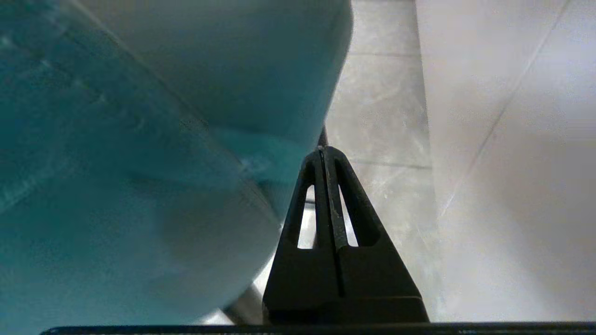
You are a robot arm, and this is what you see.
Of pixel (556,129) and pixel (496,224), the lower depth value goes to pixel (556,129).
The z-distance from the camera to pixel (574,21) is 31cm.
Looking through the camera, pixel (389,54) is about 129cm away.
